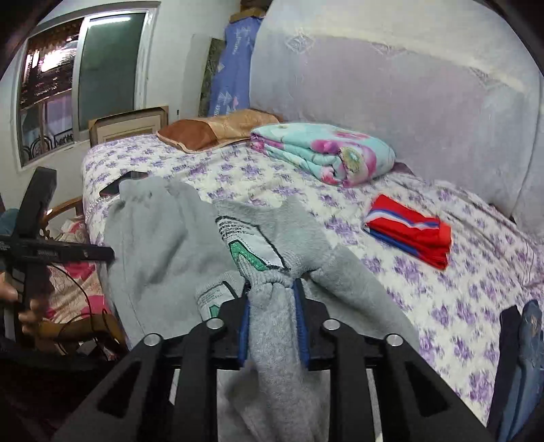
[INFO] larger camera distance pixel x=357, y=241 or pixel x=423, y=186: Pixel x=423, y=186.
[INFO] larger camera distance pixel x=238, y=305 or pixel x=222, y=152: Pixel x=222, y=152.
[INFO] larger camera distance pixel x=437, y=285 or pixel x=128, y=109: Pixel x=128, y=109.
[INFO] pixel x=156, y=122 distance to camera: 123.9 cm.
